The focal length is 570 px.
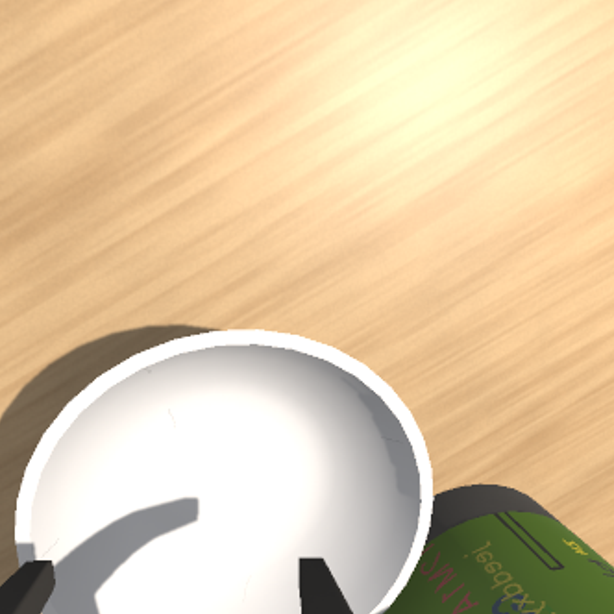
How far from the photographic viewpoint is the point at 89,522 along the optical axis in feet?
0.42

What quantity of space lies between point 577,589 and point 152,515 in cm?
10.1

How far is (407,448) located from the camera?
13.0cm

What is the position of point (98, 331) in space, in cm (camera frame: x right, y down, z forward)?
(-4.9, 0.6, 13.1)

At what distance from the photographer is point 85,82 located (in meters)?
0.12

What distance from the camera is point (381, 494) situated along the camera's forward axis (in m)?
0.14

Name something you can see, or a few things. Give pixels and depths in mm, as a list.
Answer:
- bowl [222, 505]: 145 mm

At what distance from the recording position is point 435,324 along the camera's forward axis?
0.502 ft

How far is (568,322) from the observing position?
0.536 ft

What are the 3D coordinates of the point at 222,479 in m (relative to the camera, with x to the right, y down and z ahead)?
(-0.022, 0.045, 0.143)

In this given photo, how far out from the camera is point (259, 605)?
145 millimetres

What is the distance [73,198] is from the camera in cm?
12.4

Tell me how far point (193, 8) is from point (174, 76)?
13 mm
